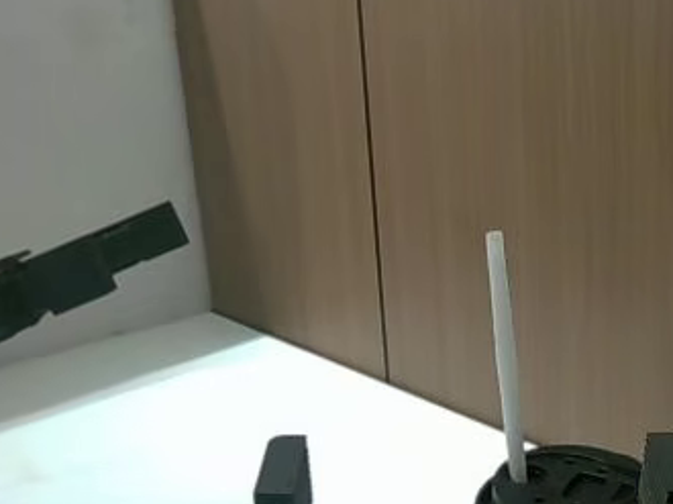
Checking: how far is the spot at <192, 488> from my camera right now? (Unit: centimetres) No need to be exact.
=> roughly 64 centimetres
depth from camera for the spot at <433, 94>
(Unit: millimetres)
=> roughly 631 millimetres
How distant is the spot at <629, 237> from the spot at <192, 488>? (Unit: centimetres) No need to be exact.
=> roughly 38 centimetres
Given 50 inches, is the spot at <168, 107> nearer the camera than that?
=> yes
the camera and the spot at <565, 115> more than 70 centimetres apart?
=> no
